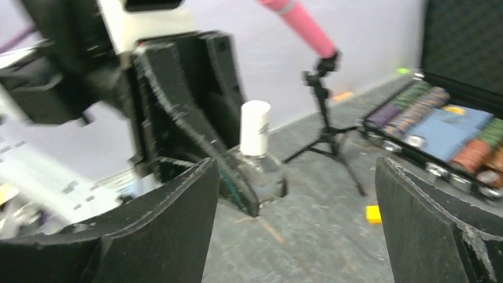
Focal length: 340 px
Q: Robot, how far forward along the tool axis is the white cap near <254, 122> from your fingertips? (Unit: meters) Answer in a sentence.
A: Moving straight along its axis, the tool tip reaches the level of the white cap near <254, 122> after 0.043 m.
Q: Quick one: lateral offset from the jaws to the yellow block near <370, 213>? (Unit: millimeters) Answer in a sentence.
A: To be in line with the yellow block near <370, 213>, the fingertips should slide 116 mm to the right.
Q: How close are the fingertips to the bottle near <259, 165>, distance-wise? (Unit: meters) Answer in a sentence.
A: The separation between the fingertips and the bottle near <259, 165> measures 0.067 m.
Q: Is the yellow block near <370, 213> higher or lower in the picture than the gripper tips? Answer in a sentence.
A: In the picture, the yellow block near <370, 213> appears lower than the gripper tips.
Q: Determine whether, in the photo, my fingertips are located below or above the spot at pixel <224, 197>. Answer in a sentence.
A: In the photo, the fingertips are above the spot at pixel <224, 197>.
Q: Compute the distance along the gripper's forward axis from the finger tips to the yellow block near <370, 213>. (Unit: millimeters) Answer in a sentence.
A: To be level with the yellow block near <370, 213>, the gripper must still advance 160 mm.
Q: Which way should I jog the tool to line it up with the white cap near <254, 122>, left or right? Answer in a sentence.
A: In this image, the white cap near <254, 122> sits on the gripper's left.
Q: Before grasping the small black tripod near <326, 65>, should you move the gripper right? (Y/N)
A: Y
